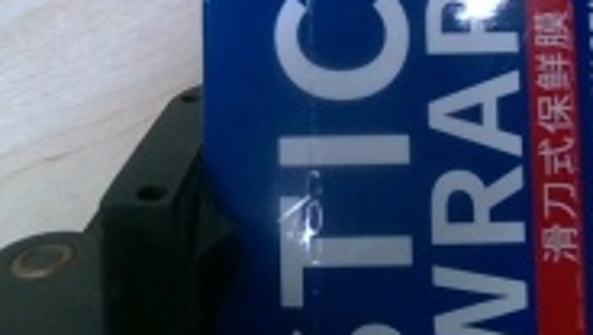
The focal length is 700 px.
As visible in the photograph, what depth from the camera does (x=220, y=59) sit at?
2.88 inches

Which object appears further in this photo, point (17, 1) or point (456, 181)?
point (17, 1)

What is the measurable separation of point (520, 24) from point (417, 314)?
0.03 metres

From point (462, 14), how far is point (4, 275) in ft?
0.17

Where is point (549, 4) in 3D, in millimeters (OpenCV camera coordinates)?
(26, -17, 69)

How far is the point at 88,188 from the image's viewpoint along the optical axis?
0.15 m

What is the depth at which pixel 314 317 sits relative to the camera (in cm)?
7.4

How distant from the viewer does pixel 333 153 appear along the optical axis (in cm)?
7.2

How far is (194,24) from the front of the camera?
0.15 meters

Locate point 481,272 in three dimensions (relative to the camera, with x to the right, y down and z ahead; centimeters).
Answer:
(1.9, 1.1, 7.2)

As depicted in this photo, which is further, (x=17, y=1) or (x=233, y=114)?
(x=17, y=1)

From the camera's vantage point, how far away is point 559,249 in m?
0.07

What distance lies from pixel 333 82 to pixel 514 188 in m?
0.02

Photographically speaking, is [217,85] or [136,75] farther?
[136,75]

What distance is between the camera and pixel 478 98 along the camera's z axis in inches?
2.77

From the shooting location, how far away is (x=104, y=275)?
0.231ft

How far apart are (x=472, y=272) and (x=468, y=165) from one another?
0.036 feet

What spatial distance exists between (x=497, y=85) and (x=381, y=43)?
0.01 meters

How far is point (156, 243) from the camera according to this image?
0.237 feet

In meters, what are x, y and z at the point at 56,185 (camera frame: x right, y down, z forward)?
(-0.049, 0.003, 0.148)
